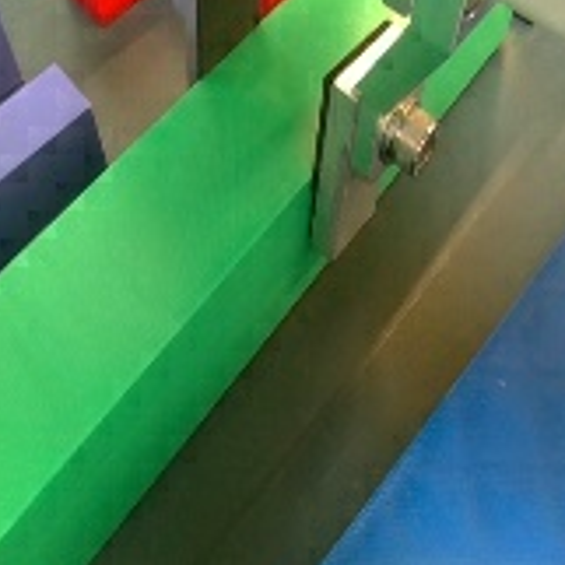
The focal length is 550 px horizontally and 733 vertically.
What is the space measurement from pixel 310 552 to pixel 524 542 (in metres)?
0.050

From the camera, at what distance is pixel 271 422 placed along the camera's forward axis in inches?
5.52

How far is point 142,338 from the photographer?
10.7 cm

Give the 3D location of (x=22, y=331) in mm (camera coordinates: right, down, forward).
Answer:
(-52, 7, 107)

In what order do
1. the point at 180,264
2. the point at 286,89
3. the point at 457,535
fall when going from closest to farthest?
the point at 457,535 → the point at 180,264 → the point at 286,89

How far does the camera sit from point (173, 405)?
0.121 m

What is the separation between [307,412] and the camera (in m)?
0.142

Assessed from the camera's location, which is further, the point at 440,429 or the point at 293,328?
the point at 293,328

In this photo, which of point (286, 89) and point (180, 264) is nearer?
point (180, 264)

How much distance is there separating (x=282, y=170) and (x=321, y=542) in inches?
2.55

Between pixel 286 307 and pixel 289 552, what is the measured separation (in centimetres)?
4.7

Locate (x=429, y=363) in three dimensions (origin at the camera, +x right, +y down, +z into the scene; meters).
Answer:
(0.038, 0.016, 0.148)

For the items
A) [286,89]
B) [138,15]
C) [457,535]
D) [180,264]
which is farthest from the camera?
[138,15]

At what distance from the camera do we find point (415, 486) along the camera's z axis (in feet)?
0.316

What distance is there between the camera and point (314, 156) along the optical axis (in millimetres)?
127

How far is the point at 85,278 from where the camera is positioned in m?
0.112

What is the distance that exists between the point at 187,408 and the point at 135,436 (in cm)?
1.7

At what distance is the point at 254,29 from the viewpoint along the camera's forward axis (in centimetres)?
14.4

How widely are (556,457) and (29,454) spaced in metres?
0.093

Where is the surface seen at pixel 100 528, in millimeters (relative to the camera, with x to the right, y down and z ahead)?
(-41, 41, 120)

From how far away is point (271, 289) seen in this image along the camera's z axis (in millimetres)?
135

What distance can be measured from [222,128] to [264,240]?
0.025m

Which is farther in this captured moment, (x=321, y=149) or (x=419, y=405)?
(x=419, y=405)
